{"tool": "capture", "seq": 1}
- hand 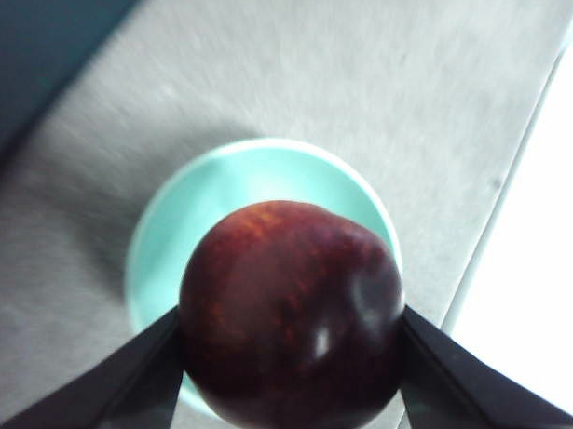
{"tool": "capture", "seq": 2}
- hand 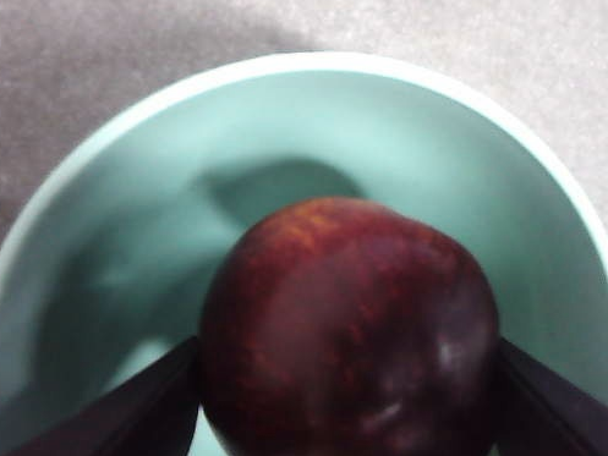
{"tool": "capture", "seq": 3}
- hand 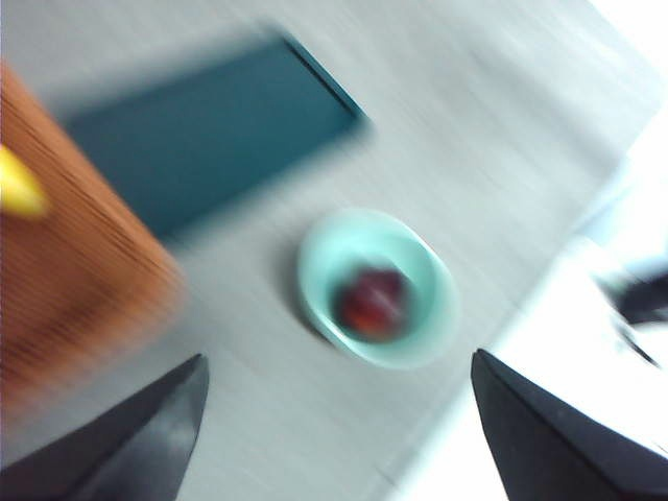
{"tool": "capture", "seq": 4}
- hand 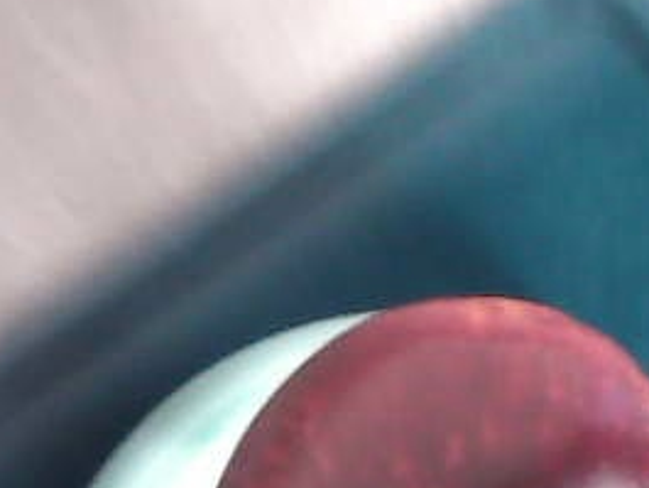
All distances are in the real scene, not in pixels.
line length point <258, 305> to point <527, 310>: 0.14 m
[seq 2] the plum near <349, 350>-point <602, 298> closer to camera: the plum near <349, 350>
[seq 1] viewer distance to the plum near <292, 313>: 0.09 m
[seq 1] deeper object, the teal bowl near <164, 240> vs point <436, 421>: the teal bowl near <164, 240>
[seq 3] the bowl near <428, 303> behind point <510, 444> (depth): 0.30 m
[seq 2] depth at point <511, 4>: 0.16 m
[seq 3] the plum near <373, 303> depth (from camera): 0.36 m
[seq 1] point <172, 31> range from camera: 0.24 m
